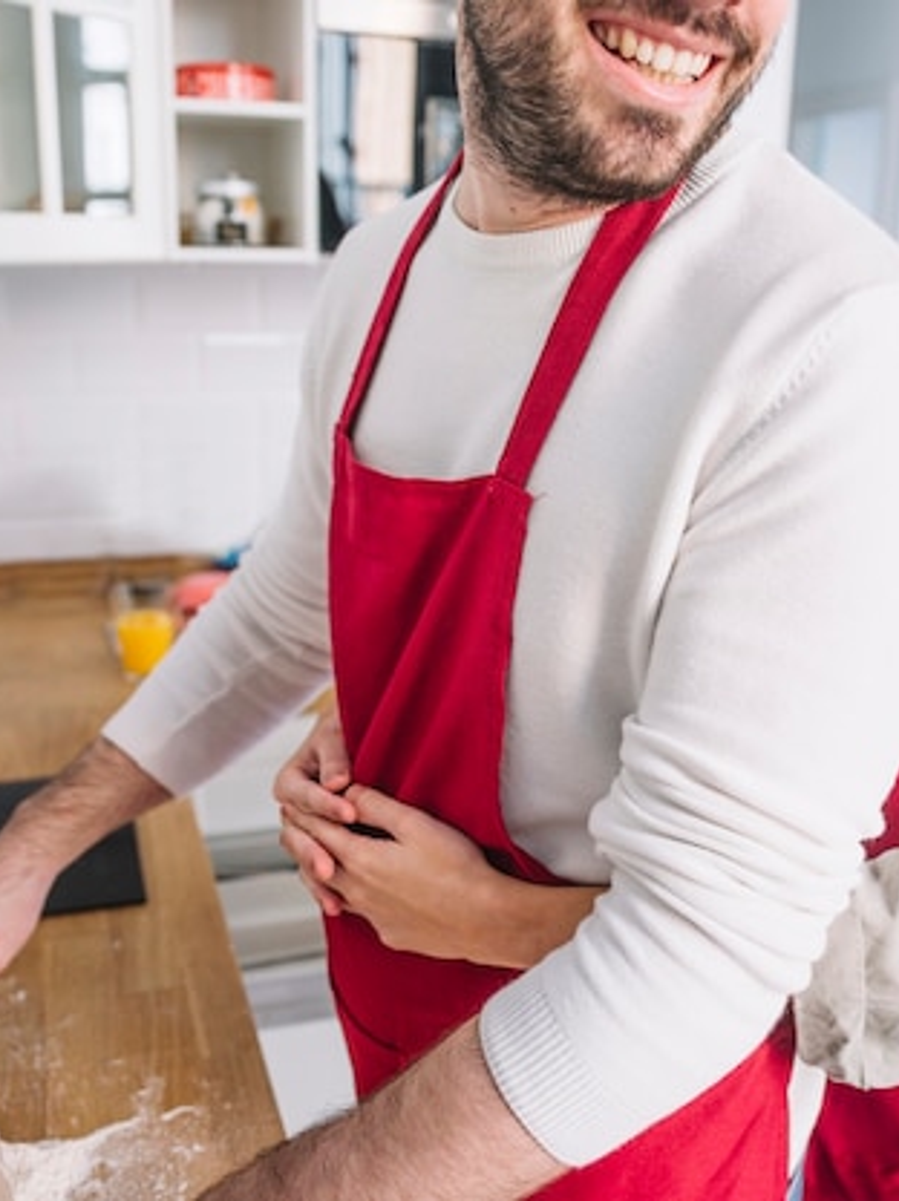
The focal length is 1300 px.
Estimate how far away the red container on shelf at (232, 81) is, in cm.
175.9
